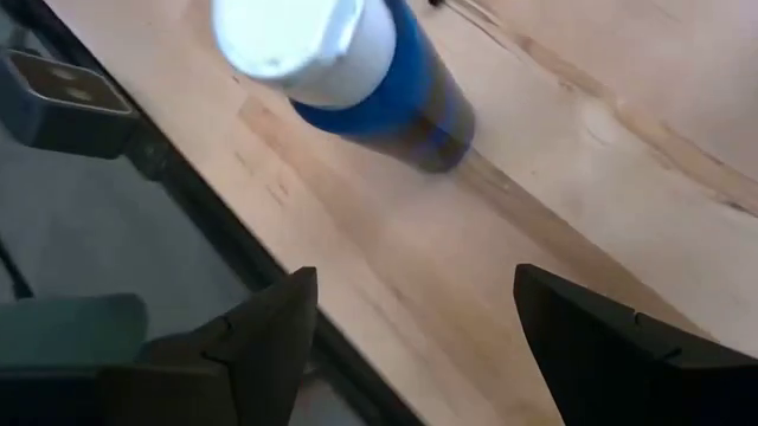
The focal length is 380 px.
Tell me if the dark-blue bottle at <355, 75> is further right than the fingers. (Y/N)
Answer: N
